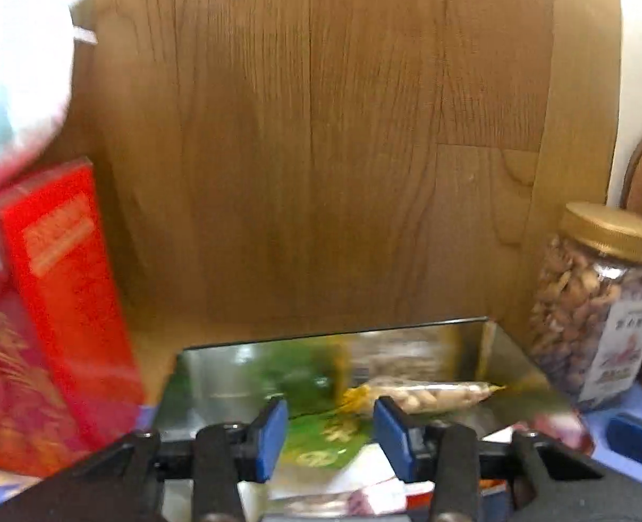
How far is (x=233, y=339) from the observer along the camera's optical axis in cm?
33.0

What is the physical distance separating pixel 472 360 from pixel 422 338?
44 millimetres

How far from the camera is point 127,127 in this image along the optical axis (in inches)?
9.89

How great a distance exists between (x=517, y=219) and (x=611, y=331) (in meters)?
0.122

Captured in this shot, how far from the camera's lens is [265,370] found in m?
0.241

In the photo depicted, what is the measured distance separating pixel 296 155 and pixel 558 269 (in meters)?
0.218

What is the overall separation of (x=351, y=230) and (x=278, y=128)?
0.094m

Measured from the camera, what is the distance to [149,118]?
25.0 centimetres

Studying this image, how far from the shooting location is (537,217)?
11.89 inches

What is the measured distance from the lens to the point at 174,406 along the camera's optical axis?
19.5cm

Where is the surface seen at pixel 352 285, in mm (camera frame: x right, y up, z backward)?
(25, -19, -320)

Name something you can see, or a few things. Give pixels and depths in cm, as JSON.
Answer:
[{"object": "open box", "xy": [512, 368], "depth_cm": 21.7}]

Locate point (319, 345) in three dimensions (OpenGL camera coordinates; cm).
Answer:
(-0.1, -5.2, -23.9)

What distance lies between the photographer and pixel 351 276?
315 mm

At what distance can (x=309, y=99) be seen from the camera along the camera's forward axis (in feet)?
0.826

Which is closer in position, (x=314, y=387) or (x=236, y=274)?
(x=314, y=387)

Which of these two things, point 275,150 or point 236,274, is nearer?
point 275,150

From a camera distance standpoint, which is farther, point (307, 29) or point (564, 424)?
point (307, 29)
